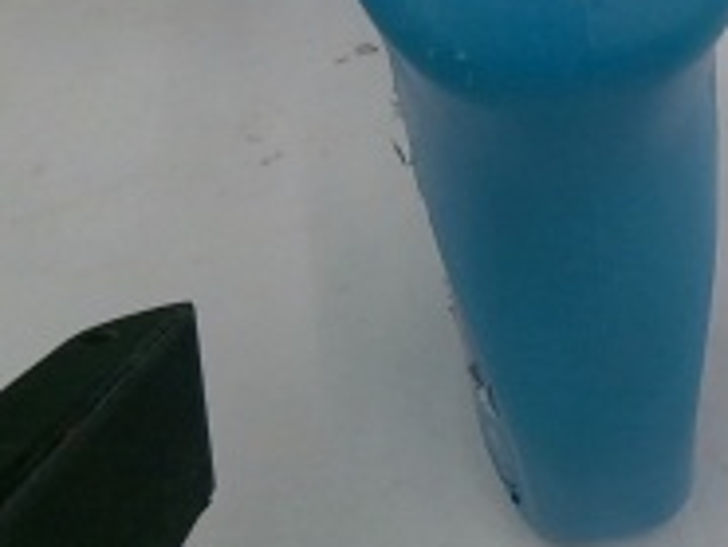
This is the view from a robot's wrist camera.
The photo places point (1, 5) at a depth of 0.398 m.
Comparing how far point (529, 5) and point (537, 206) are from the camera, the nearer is point (529, 5).
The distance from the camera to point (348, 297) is 0.254 m.
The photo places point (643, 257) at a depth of 0.110 m.
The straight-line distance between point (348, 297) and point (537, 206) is 0.154 m.
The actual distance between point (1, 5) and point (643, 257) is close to 0.362 m.
